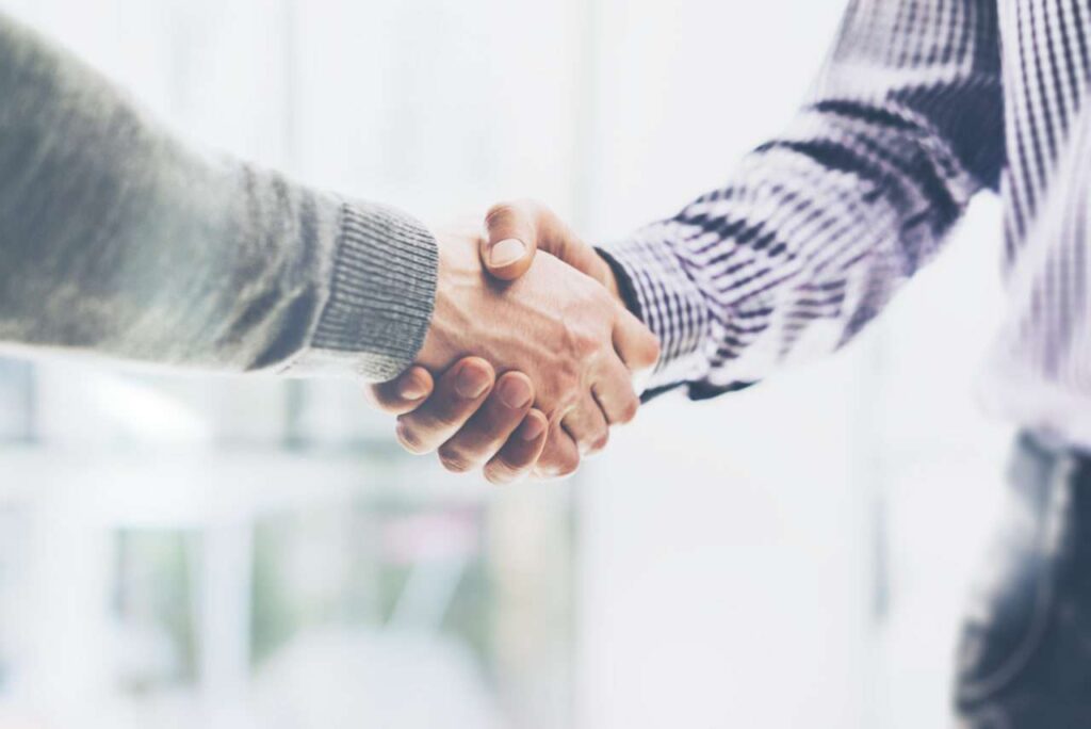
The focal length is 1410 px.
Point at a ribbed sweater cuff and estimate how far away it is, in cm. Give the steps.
Position in the image: (378, 290)
Opposite edges: (370, 379), (388, 208)
Apparent size = sqrt((388 - 370)**2 + (379 - 208)**2) = 172 px
Physical size ~ 8.5 cm
Depth = focal length * physical size / apparent size = 1410 * 8.5 / 172 = 69.7 cm
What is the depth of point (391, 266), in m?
0.69
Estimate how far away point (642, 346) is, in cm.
79.6
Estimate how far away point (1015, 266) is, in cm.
74.9
